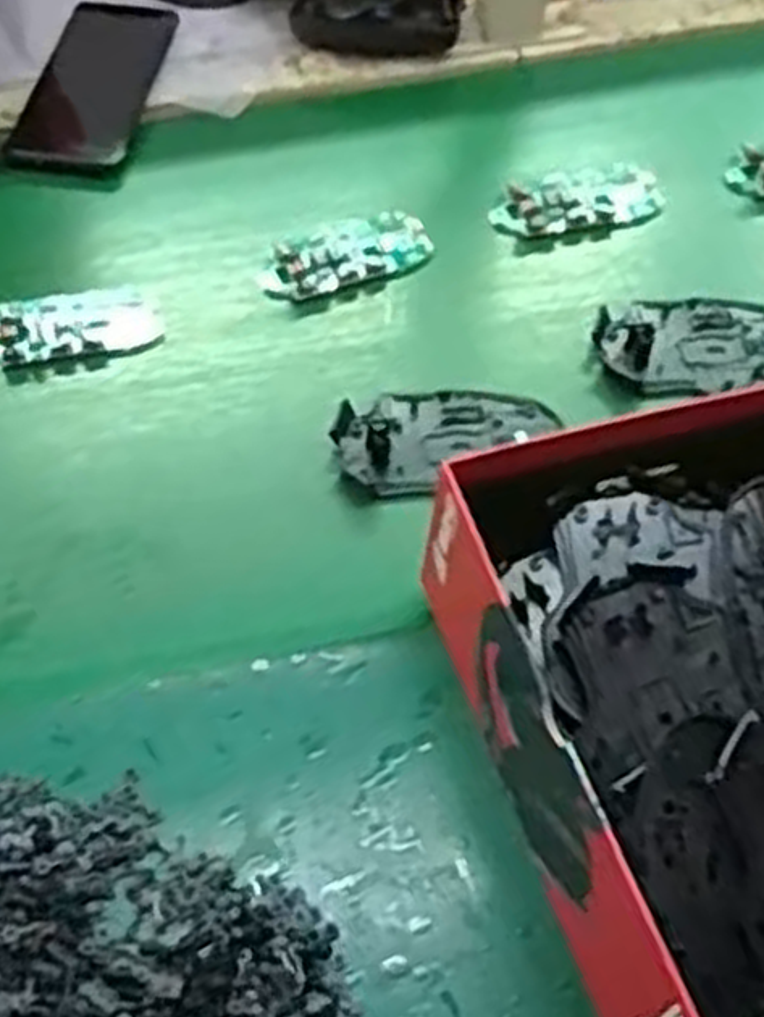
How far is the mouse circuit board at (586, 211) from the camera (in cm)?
71.2
